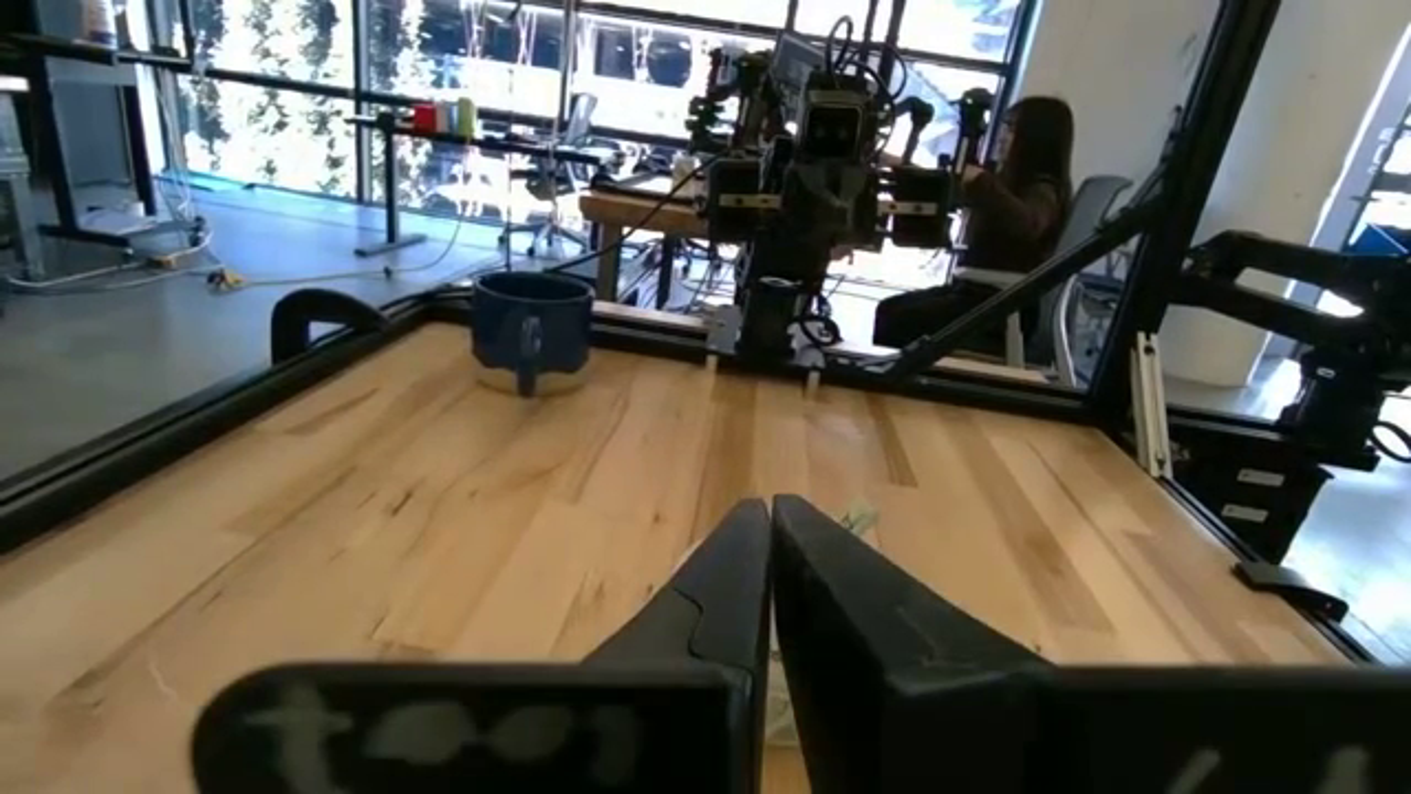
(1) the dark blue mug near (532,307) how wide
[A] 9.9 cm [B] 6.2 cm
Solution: A
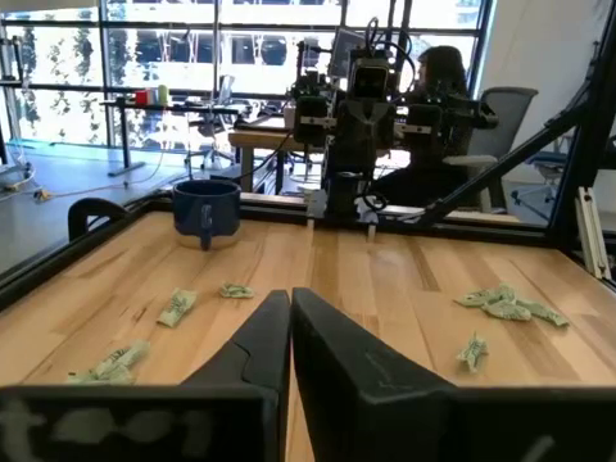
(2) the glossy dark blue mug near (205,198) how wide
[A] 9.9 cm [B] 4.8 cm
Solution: A
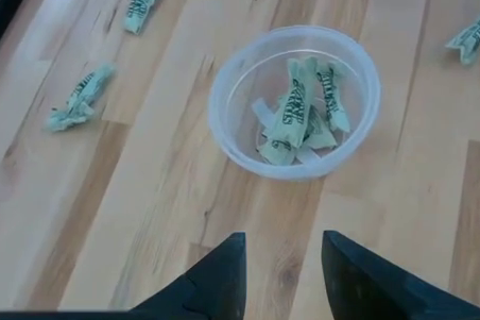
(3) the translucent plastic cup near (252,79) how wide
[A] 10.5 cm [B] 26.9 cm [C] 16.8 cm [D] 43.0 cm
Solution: A
